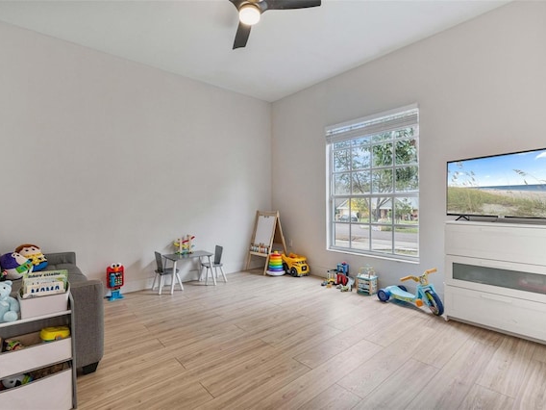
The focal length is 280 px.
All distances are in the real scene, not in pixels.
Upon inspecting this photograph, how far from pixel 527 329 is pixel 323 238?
2513 millimetres

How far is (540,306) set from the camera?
7.69 feet

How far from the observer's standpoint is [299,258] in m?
4.59

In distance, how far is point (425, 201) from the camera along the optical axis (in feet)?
11.0

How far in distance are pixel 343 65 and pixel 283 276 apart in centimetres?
320

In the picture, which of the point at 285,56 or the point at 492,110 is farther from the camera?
the point at 285,56

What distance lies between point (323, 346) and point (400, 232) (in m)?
2.01

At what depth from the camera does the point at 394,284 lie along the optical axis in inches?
143

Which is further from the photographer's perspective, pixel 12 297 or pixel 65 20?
pixel 65 20

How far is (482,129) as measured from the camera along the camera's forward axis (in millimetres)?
2931

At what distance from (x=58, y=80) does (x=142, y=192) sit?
1561 millimetres

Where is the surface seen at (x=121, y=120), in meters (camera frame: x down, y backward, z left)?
(-1.09, -3.62, 1.96)

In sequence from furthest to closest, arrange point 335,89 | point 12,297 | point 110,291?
point 335,89 → point 110,291 → point 12,297

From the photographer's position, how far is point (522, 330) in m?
2.43

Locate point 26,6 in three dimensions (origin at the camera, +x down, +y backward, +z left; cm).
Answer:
(-190, -265, 236)

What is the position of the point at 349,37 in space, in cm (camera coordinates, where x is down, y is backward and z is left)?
(-188, -321, -85)

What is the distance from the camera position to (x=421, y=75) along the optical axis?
336 cm

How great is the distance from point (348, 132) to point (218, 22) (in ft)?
7.24

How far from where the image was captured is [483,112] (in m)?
2.92

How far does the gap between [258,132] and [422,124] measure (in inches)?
106

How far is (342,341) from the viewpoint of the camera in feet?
7.91

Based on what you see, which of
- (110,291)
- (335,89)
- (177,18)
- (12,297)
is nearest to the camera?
(12,297)
